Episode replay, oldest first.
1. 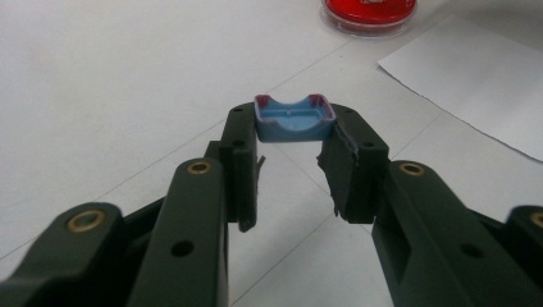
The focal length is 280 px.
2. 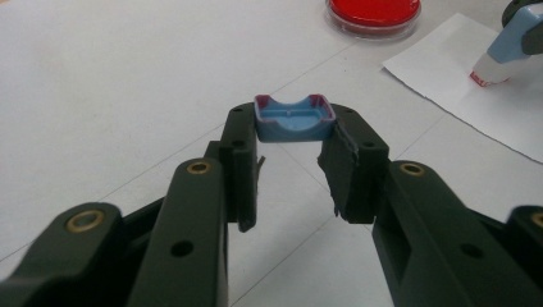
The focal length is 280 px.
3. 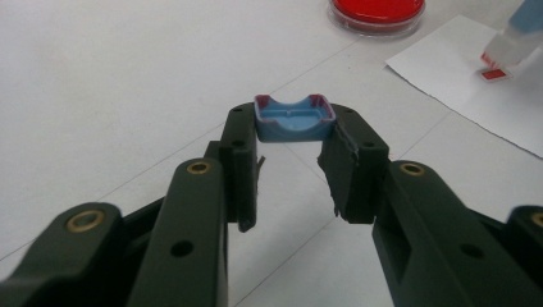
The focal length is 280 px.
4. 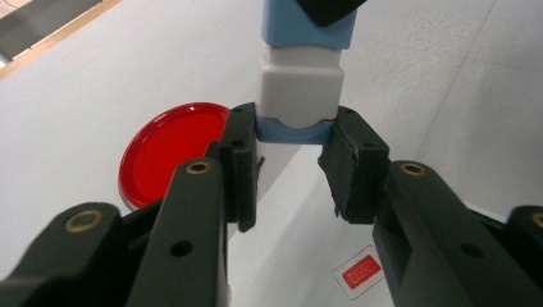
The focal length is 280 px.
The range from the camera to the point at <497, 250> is 0.048 meters.
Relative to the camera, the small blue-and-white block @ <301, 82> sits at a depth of 0.094 meters.
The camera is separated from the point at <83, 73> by 0.263 meters.
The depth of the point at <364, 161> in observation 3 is 0.075 meters.
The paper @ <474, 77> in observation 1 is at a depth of 0.196 meters.
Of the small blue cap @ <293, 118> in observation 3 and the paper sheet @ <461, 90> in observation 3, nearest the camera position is the small blue cap.
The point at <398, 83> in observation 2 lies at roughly 0.198 meters from the camera.
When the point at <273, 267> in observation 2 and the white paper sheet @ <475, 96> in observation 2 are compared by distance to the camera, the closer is the point at <273, 267> in observation 2.
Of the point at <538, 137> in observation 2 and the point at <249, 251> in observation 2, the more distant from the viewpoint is the point at <538, 137> in observation 2.
